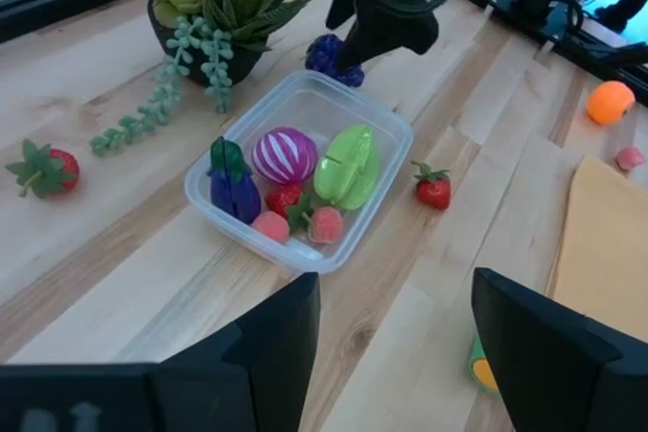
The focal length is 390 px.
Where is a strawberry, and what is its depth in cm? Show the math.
Position in the image: (433, 187)
Endpoints: (430, 167), (436, 208)
Span in pixels = sqrt((436 - 430)^2 + (208 - 167)^2) = 41 px
Actual span ≈ 3.9 cm
Distance = focal length * actual span / span in pixels = 390 * 3.9 / 41 = 37.1 cm
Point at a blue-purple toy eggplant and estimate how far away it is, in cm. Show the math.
Position in the image: (236, 196)
Endpoints: (211, 189), (250, 174)
Span in pixels = sqrt((250 - 211)^2 + (189 - 174)^2) = 42 px
Actual span ≈ 2.8 cm
Distance = focal length * actual span / span in pixels = 390 * 2.8 / 42 = 26.0 cm
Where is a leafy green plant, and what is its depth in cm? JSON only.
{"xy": [249, 29], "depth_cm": 31.7}
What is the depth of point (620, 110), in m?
0.505
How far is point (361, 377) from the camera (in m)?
0.271
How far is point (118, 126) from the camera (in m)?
0.323
